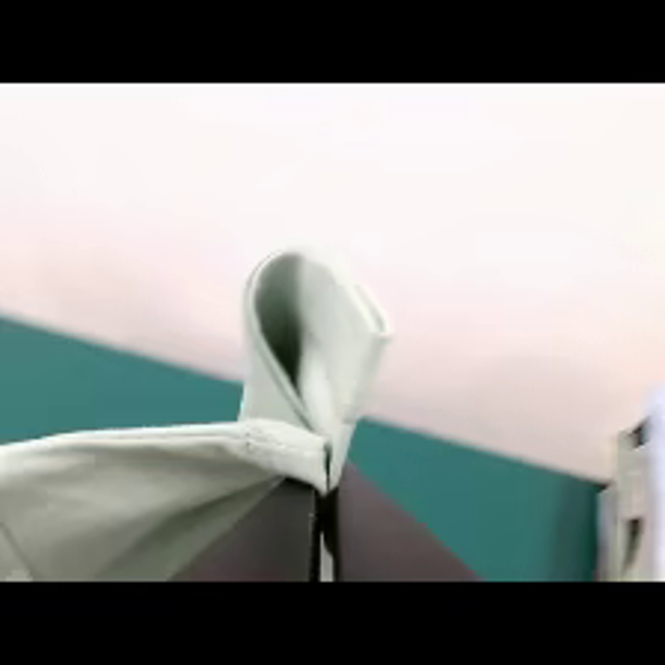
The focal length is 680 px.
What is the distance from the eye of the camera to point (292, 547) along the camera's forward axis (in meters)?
0.115

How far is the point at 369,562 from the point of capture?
4.50 inches

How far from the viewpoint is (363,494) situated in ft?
0.465

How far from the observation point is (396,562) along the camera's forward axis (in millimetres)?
110

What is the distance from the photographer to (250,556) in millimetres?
111
